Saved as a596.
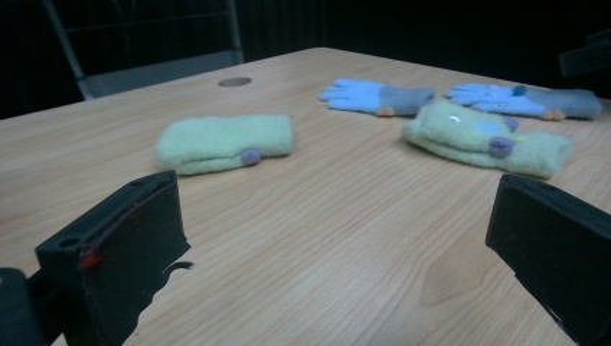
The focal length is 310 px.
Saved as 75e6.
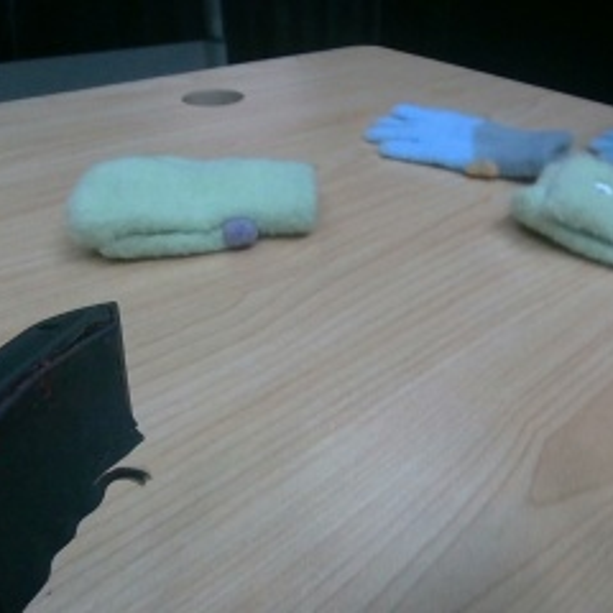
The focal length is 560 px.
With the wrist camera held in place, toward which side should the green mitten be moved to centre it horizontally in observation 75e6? right
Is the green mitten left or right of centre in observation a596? left
